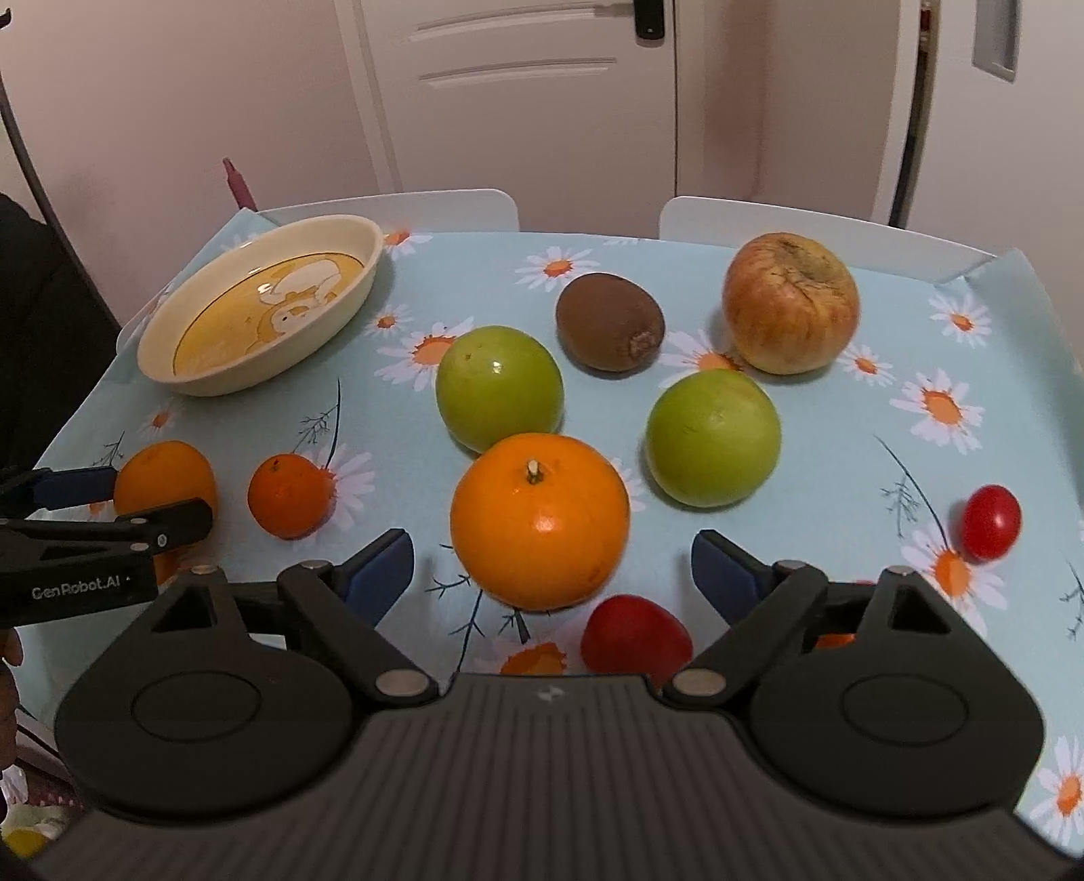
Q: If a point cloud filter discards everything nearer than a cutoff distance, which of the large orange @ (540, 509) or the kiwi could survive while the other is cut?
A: The kiwi.
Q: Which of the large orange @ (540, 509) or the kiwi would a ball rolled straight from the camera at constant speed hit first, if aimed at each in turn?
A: The large orange.
